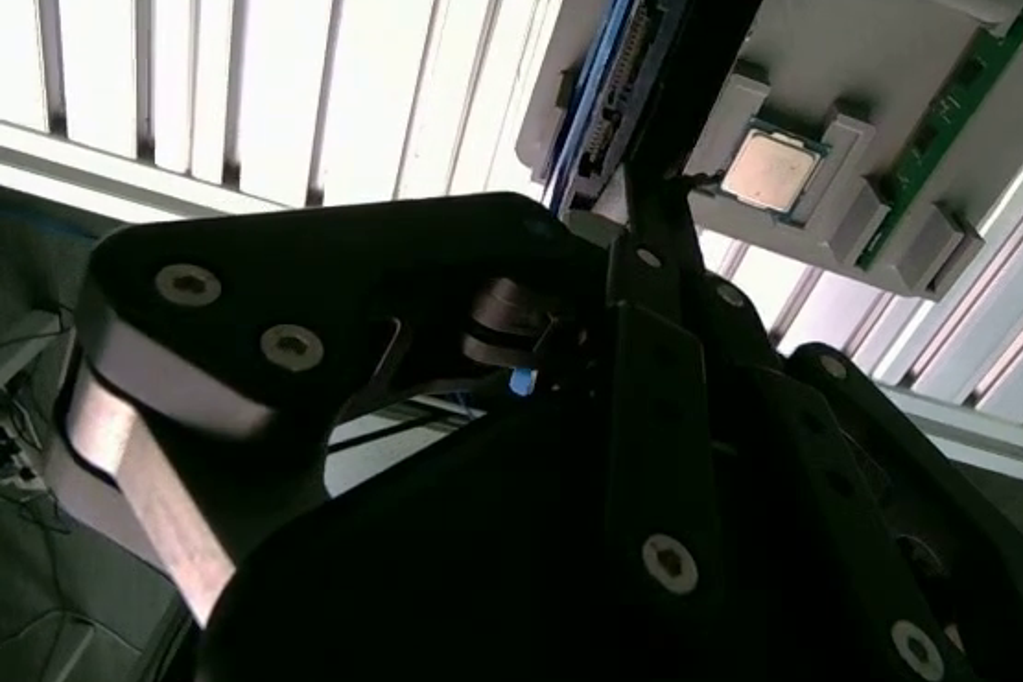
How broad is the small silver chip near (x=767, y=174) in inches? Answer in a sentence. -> It's about 1.3 inches across.
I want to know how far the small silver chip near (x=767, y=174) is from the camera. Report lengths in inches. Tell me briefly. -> Estimated at 12.0 inches.
